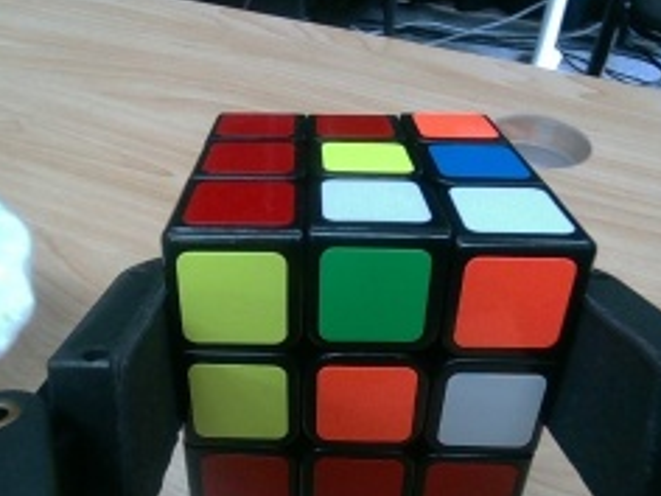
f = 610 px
From the scrambled puzzle cube at (x=373, y=318), how far is pixel (x=651, y=74)? No need to be exact. Reply in plain English. -> Going straight from the scrambled puzzle cube at (x=373, y=318) to pixel (x=651, y=74) covers 1.92 m.
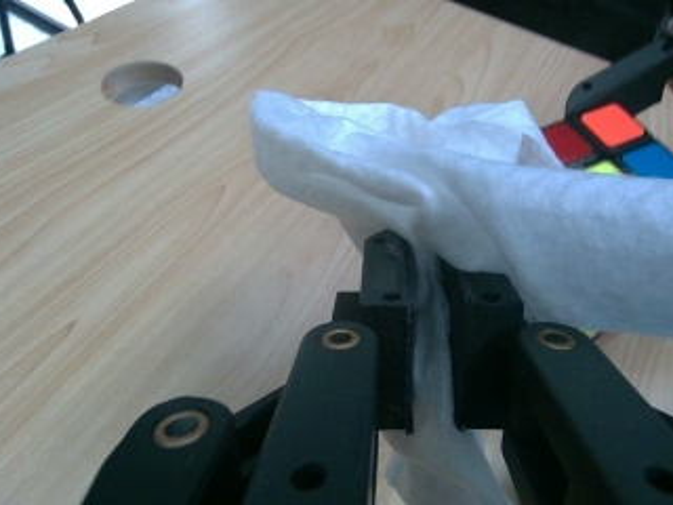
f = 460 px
From pixel (x=160, y=150), how far is the white wipe at (x=562, y=240)? No need to be exact. Reply in plain English. -> Going straight from pixel (x=160, y=150) to the white wipe at (x=562, y=240) covers 0.25 m.
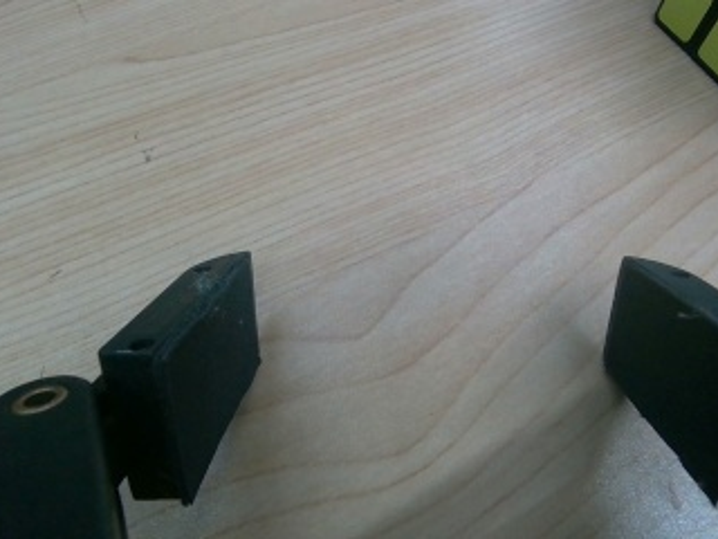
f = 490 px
From pixel (x=640, y=441), how far is pixel (x=434, y=230)? No need to be exact. Reply in plain English. -> Going straight from pixel (x=640, y=441) to pixel (x=434, y=230) covers 0.06 m.
